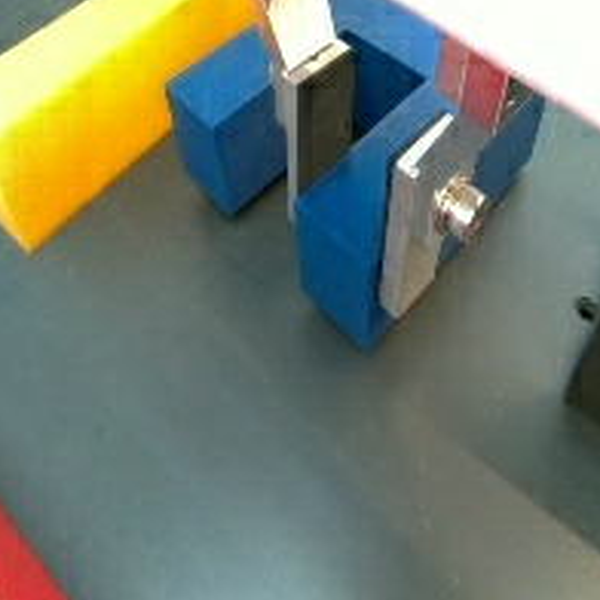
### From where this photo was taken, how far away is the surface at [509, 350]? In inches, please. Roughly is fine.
Around 6 inches

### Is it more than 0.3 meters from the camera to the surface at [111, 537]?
Nope

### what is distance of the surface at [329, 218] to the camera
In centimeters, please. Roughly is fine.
Around 15 centimeters

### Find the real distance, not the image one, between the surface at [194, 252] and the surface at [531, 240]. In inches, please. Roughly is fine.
Around 5 inches

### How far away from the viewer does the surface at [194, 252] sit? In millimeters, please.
Around 188 millimeters

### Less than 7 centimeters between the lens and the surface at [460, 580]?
Nope

